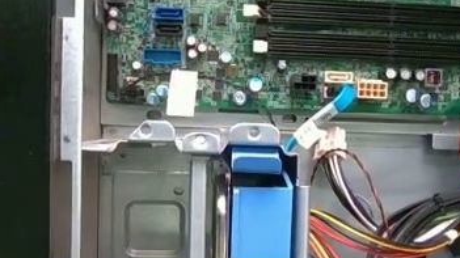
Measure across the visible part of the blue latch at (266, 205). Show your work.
Real size: about 2.1 cm
Opposite edges: (232, 205), (292, 205)
Apparent size = 292 - 232 = 60 px
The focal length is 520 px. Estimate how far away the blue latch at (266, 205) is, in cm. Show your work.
Depth = focal length * real size / apparent size = 520 * 2.1 / 60 = 18.2 cm
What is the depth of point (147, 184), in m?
0.327
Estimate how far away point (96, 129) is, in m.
0.302
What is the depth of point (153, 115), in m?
0.315
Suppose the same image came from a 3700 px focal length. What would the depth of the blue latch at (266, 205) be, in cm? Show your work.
Depth = focal length * real size / apparent size = 3700 * 2.1 / 60 = 129.5 cm
